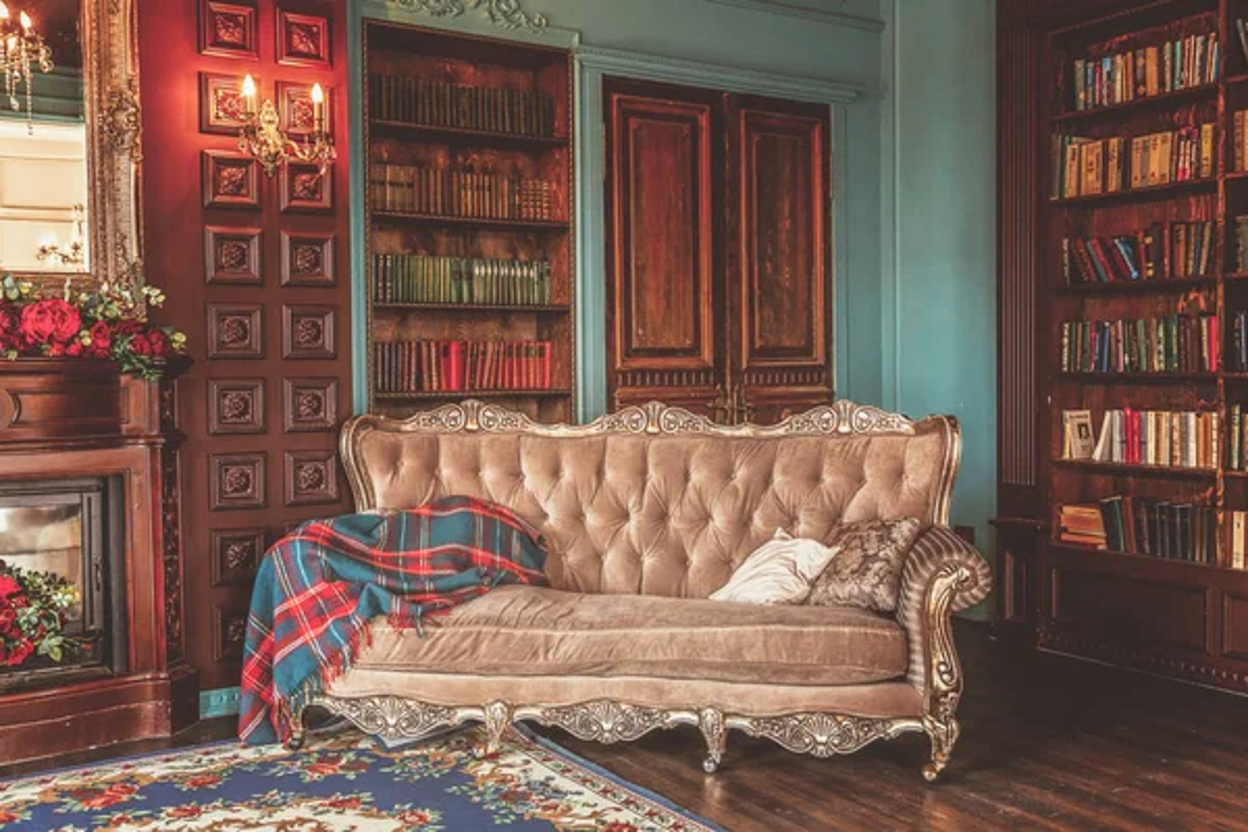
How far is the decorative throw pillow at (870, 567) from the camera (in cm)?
403.9
